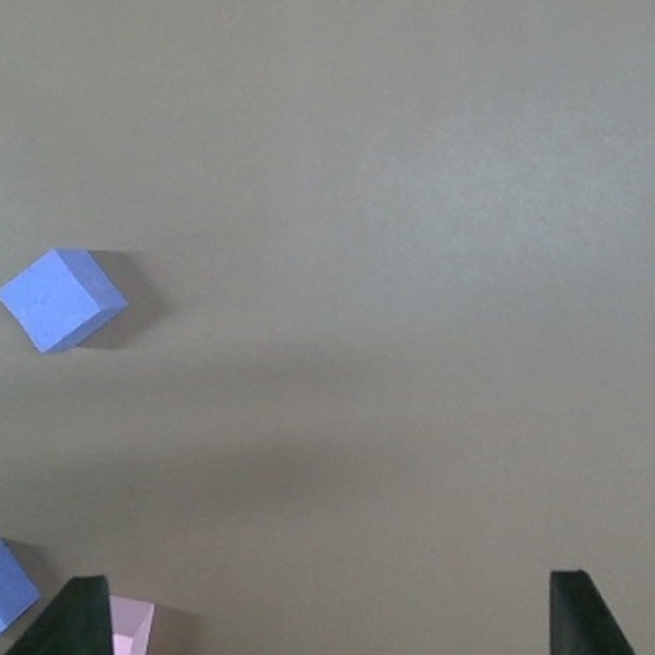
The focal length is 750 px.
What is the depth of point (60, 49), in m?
0.604
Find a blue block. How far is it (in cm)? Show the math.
Location: (62, 297)
Edges: (23, 327), (100, 269)
Size in pixels = √((100 - 23)² + (327 - 269)²) = 96 px
Physical size ≈ 7.2 cm
Distance = focal length × physical size / size in pixels = 750 × 7.2 / 96 = 56.2 cm
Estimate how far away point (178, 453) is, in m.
0.628
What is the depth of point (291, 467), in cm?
62.7
